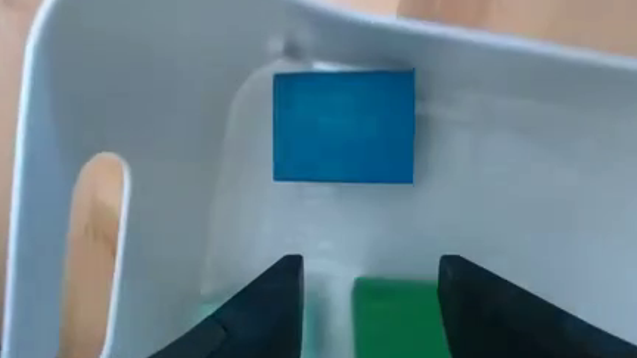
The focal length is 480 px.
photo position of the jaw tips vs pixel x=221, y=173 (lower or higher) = lower
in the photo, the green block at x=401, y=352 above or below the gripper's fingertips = below
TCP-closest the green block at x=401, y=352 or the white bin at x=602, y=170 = the green block
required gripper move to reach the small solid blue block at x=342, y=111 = left by 0.5 cm, then up by 3.3 cm, then forward by 3.4 cm
